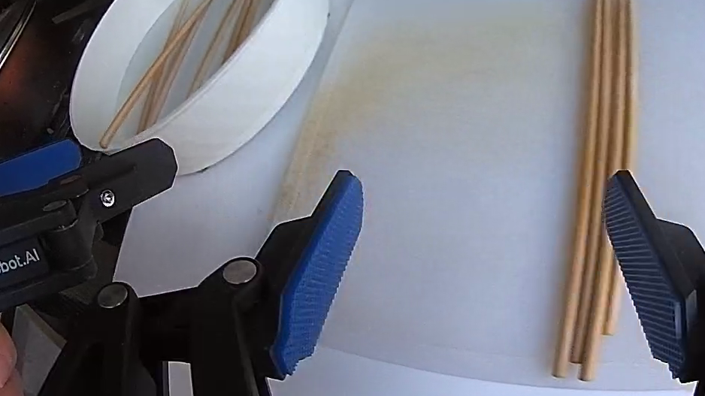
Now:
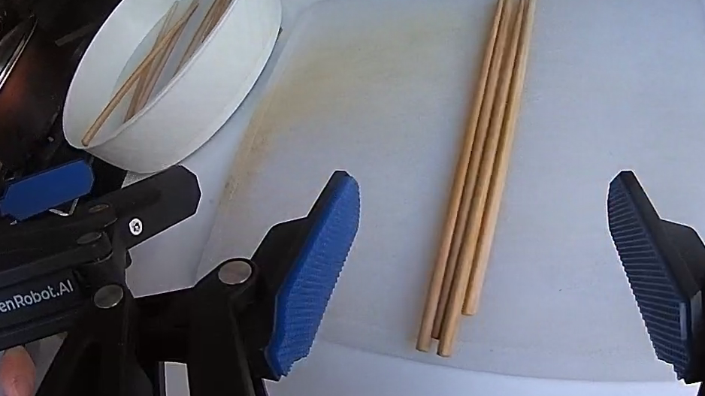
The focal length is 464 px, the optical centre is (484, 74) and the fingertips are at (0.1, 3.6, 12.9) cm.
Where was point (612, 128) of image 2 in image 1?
out of view
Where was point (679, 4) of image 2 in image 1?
out of view
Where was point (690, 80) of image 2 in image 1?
out of view
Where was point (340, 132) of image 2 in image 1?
[423, 136]
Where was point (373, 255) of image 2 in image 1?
[490, 272]
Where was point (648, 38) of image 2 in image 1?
out of view
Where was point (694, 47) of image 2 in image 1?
out of view
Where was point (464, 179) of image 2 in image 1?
[590, 192]
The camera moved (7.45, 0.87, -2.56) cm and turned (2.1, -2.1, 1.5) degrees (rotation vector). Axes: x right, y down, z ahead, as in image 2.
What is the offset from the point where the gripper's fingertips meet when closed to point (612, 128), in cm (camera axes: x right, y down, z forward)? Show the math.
In image 1: out of view, so can't triangulate
Depth by eye ~ 25.0 cm
Right of the camera ~ 7.1 cm
Down from the camera ~ 3.0 cm
Offset = (right, down, depth) - fingertips = (7.1, 3.0, 25.0) - (0.1, 3.6, 12.9) = (7.0, -0.6, 12.1) cm
If I closed now, would that point be between the fingertips? no
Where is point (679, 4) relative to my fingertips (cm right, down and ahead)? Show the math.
In image 1: out of view, so can't triangulate
Depth by eye ~ 29.1 cm
Right of the camera ~ 13.2 cm
Down from the camera ~ -4.7 cm
Offset = (right, down, depth) - fingertips = (13.2, -4.7, 29.1) - (0.1, 3.6, 12.9) = (13.1, -8.3, 16.2) cm
If I closed now, would that point be between the fingertips? no
